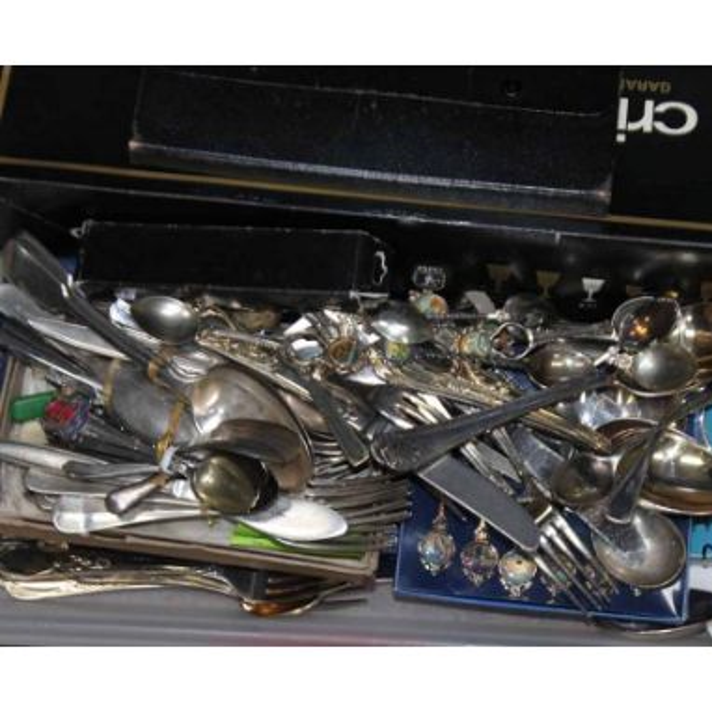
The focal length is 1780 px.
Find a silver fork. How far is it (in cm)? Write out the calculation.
Position in the image: (548, 528)
Edge pixels: (407, 392), (606, 601)
Apparent size = sqrt((606 - 407)^2 + (601 - 392)^2) = 289 px
Actual size: about 15.4 cm
Distance from the camera = focal length * actual size / apparent size = 1780 * 15.4 / 289 = 94.9 cm
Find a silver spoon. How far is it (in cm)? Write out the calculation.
Position in the image: (498, 416)
Edge pixels: (375, 457), (681, 349)
Apparent size = sqrt((681 - 375)^2 + (457 - 349)^2) = 324 px
Actual size: about 16.7 cm
Distance from the camera = focal length * actual size / apparent size = 1780 * 16.7 / 324 = 91.7 cm
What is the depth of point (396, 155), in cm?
89.7
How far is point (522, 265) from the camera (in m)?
0.94
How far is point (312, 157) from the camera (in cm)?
89.6
